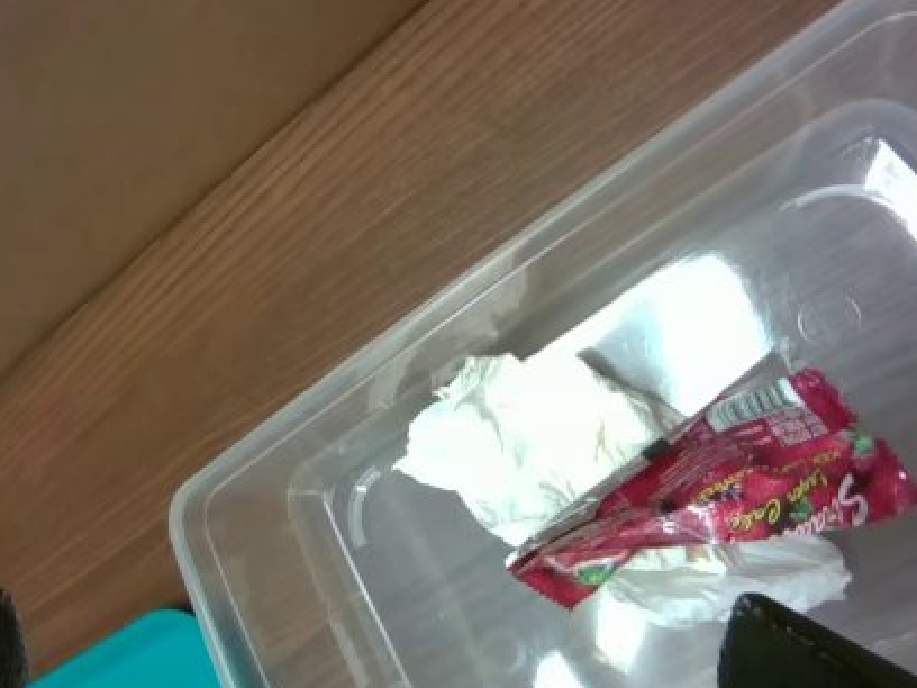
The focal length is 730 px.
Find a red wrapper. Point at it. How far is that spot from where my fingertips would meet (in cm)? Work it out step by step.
Where the fingertips would meet: pixel (367, 631), depth ~ 9.5 cm
Red wrapper: pixel (767, 471), depth ~ 24.7 cm
Forward = object depth - fingertip depth = 24.7 - 9.5 = 15.2 cm
Right of the fingertips ~ 13.6 cm
Down from the fingertips ~ 0.2 cm
Straight-line distance = sqrt(forward**2 + right**2 + down**2) = sqrt(15.2**2 + 13.6**2 + 0.2**2) = 20.4 cm
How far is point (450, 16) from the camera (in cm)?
37.1
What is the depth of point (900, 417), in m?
0.267
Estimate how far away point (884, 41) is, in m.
0.208
